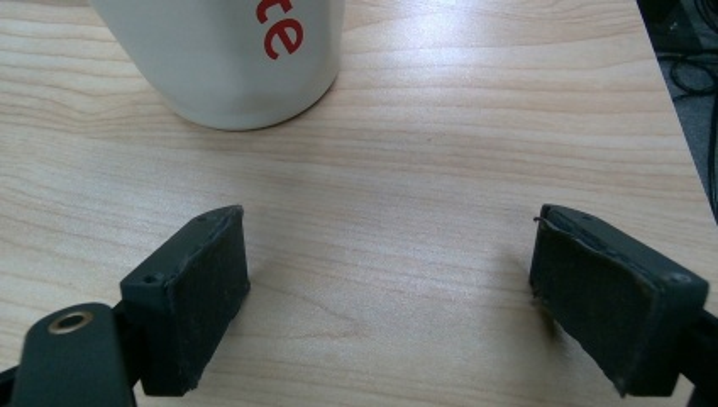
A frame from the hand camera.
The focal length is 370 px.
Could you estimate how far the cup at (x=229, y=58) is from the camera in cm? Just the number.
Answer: 10.0
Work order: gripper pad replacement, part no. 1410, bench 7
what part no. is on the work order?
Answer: Part no. 1410
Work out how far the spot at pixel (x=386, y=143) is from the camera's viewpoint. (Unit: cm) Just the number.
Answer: 12.6
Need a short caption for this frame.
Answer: An open two-jaw gripper over a wood-grain table, with a white container with red lettering nearby.
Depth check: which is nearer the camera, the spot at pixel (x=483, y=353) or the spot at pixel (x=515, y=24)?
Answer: spot at pixel (x=483, y=353)
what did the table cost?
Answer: I can't tell the table's price from a photo.
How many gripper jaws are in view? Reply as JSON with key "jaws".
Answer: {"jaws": 2}
